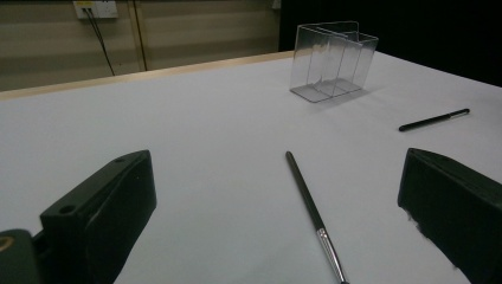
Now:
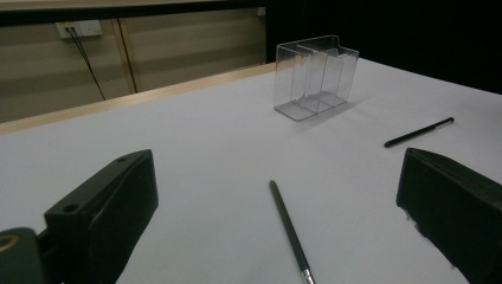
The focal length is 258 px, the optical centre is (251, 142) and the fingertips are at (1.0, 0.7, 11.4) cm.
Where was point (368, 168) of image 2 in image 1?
[383, 148]
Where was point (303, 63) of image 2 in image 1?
[321, 51]
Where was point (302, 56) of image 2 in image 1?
[321, 44]
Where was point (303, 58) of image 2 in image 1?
[321, 47]
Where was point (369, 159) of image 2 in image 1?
[384, 140]
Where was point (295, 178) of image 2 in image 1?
[311, 152]
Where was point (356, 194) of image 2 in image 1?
[371, 170]
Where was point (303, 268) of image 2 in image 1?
[318, 227]
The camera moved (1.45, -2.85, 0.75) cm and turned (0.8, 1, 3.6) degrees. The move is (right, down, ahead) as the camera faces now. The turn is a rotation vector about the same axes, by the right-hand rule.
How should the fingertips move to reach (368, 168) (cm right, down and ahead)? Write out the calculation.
In image 1: (383, 148)
Lens distortion: small
With the camera's turn undone = (383, 148) rotated by (-0.8, -1, -3.6) degrees = (378, 143)
Parallax in y = 143 - 168 = -25 px
Pixels from centre = 143 - 142 = 1 px
Depth = (focal length × move down - pixels from centre × move ahead) / parallax = (258 × (-2.85) - 1 × 0.75) / (-25) = (-735.3 - 0.75) / (-25) = -736.05 / (-25) = 29.4 cm
Right of the camera ≈ 13.5 cm
Down from the camera ≈ 3.0 cm
From the fingertips = (right, down, depth) - fingertips = (13.5, 3.0, 29.4) - (1.0, 0.7, 11.4) = (12.5, 2.3, 18.0) cm
Would closing now pinch that exact spot? no
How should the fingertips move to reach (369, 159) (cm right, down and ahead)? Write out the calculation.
In image 1: (384, 140)
Lens distortion: small
With the camera's turn undone = (384, 140) rotated by (-0.8, -1, -3.6) degrees = (378, 135)
Parallax in y = 135 - 159 = -24 px
Pixels from centre = 135 - 142 = -7 px
Depth = (focal length × move down - pixels from centre × move ahead) / parallax = (258 × (-2.85) - (-7) × 0.75) / (-24) = (-735.3 - (-5.25)) / (-24) = -730.05 / (-24) = 30.4 cm
Right of the camera ≈ 14.1 cm
Down from the camera ≈ 2.0 cm
From the fingertips = (right, down, depth) - fingertips = (14.1, 2.0, 30.4) - (1.0, 0.7, 11.4) = (13.1, 1.3, 19.0) cm
Would closing now pinch that exact spot? no
